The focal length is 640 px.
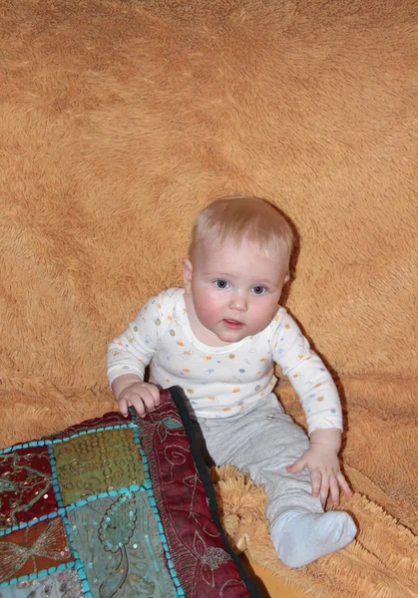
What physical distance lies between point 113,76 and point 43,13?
15 cm

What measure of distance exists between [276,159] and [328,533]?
1.99 feet

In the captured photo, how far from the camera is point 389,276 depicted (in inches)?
45.0

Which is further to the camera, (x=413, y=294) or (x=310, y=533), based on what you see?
(x=413, y=294)

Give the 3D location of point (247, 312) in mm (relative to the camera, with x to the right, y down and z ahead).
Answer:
(63, 22, 1029)

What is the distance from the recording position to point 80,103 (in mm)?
1075

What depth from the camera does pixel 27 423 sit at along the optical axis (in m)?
1.17

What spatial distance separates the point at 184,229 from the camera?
1.14 m

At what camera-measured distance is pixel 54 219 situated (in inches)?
43.8

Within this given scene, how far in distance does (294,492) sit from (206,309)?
1.06 ft

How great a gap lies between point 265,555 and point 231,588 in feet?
0.51

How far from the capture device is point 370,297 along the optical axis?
1.16 meters

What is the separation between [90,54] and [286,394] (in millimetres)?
728

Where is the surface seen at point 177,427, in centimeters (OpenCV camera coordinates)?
(-5, 20, 99)

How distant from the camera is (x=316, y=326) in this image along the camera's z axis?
1199 mm

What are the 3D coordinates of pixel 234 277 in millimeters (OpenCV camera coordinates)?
(41, -34, 1012)

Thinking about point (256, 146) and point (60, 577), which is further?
point (256, 146)

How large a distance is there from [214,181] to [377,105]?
0.30 metres

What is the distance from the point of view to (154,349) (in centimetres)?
117

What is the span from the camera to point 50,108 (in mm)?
1073
